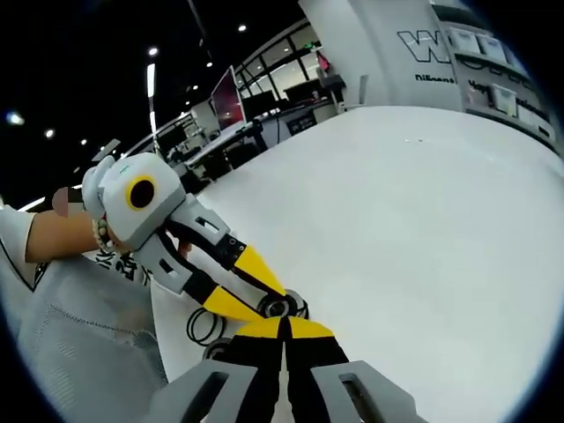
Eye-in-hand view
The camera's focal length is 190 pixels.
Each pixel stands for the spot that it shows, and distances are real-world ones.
> Any idea how far pixel (435, 292) is from pixel (277, 71)?
3.601 meters
> Can you estimate how far pixel (224, 263) is from pixel (313, 309)?
0.083 meters
> Which is closer to the camera if you compare pixel (366, 359) and pixel (277, 71)?
Pixel (366, 359)
